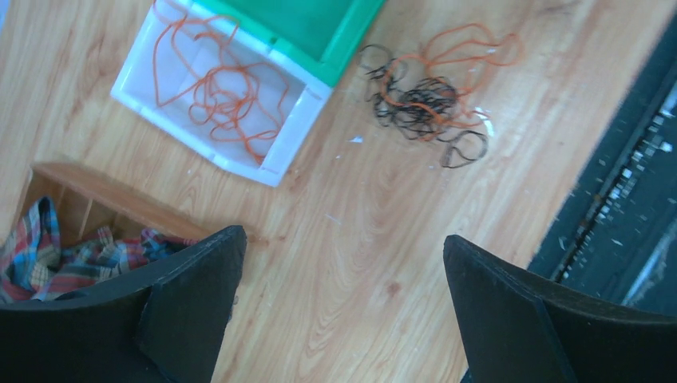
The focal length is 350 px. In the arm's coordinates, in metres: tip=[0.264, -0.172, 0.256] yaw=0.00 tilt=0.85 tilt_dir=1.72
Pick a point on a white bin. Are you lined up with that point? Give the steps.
White bin: at (192, 137)
Where the gripper would land, going straight down: (382, 203)
Offset right in the image ≈ -0.177 m
Offset up in the image ≈ 0.065 m
Image right, in the arm's axes = (cos(yaw), sin(yaw)) = (cos(0.00), sin(0.00)) = (1.000, 0.000)
Image up, in the arm's axes = (-sin(yaw), cos(yaw)) = (0.000, 1.000)
Move = offset right × image right + offset up × image up = -0.177 × (1.000, 0.000) + 0.065 × (0.000, 1.000) = (-0.177, 0.065) m
Goal = tip + move = (0.264, -0.172) + (-0.177, 0.065) = (0.087, -0.107) m
Distance to move = √((-0.177)² + 0.065²) = 0.189 m
Lined up (within 0.02 m)? 0.189 ≥ 0.02, so no
